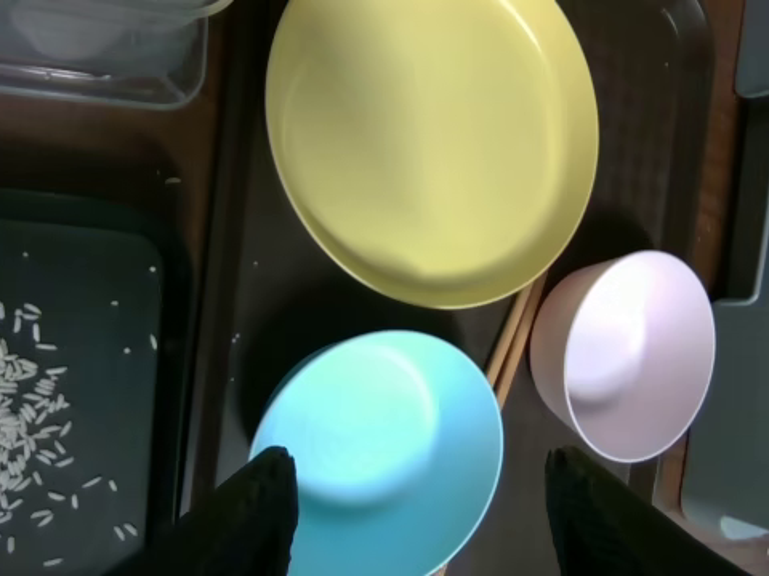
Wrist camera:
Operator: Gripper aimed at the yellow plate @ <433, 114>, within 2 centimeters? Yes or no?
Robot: no
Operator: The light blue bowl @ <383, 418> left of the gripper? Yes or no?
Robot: yes
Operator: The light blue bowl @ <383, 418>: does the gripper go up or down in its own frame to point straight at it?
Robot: down
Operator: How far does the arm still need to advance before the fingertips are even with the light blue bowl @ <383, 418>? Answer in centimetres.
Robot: 14.1
